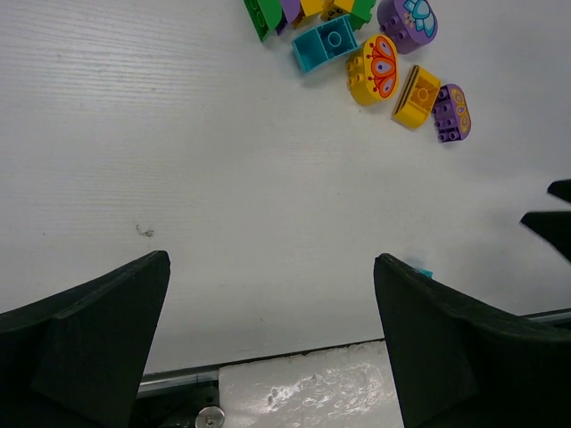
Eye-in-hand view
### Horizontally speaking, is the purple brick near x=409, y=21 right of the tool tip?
Yes.

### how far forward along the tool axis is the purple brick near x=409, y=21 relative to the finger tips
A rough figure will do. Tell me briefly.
Around 292 millimetres to go.

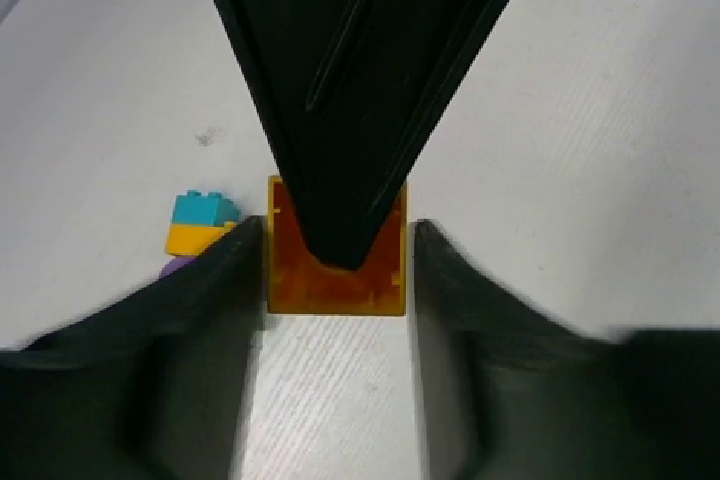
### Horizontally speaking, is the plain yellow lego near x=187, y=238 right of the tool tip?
No.

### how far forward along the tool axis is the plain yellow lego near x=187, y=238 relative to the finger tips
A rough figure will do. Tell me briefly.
Around 120 millimetres to go.

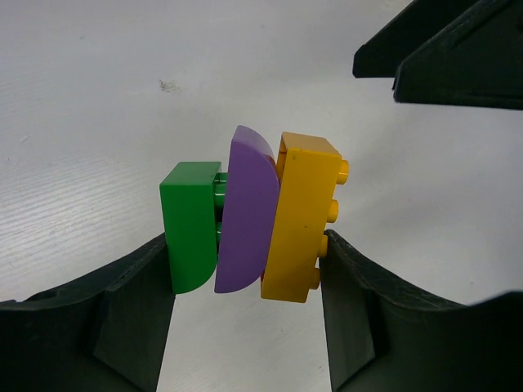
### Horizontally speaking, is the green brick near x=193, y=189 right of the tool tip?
No.

